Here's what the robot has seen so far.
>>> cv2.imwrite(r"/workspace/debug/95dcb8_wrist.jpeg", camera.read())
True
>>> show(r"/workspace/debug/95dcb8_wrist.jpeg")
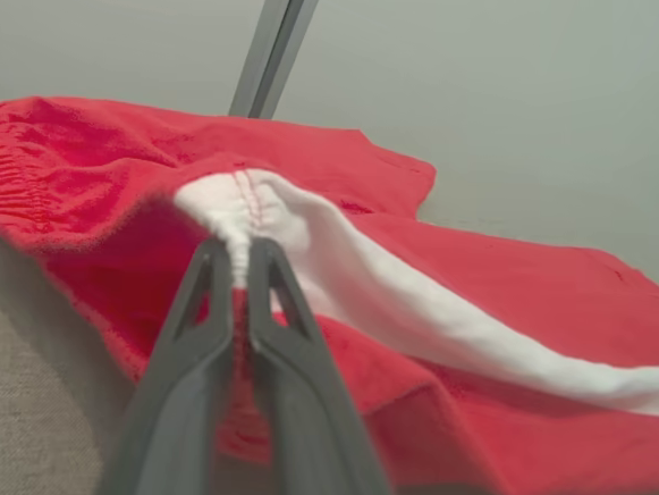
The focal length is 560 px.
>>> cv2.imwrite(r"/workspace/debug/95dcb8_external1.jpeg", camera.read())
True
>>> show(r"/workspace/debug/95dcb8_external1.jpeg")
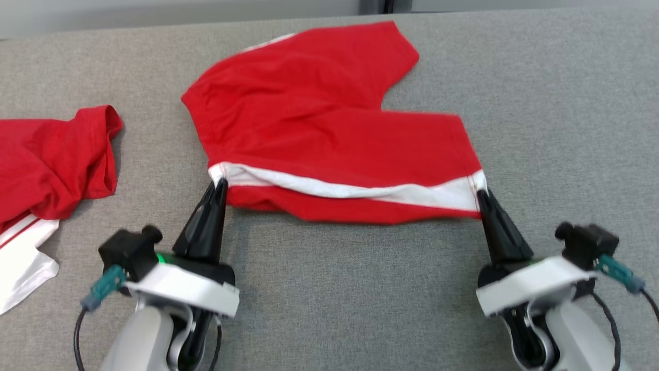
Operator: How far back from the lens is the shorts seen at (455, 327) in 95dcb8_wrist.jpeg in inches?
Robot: 6.0 in
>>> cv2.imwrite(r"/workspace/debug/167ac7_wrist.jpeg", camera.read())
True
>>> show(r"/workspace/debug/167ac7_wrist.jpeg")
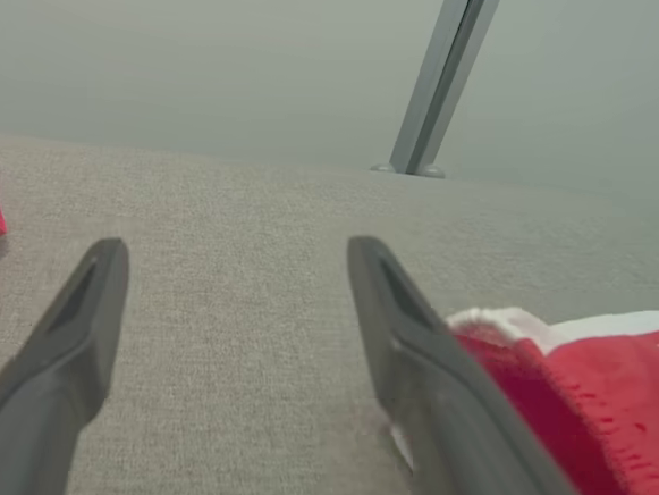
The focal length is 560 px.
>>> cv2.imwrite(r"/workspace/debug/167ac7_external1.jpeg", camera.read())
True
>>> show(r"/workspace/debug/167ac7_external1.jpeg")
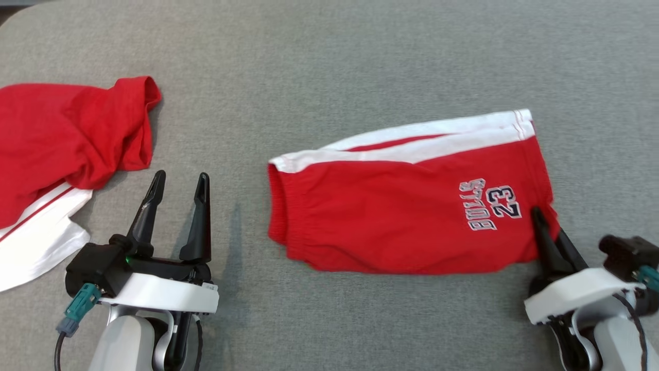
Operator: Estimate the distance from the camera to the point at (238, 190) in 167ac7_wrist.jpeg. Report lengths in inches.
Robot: 13.1 in
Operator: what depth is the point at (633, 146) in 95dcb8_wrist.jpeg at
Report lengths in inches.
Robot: 41.4 in
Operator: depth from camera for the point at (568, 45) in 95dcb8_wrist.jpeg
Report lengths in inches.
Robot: 33.1 in
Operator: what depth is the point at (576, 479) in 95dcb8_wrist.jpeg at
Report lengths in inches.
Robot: 7.2 in
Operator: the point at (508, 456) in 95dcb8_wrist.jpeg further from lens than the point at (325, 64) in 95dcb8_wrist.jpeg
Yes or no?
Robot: no
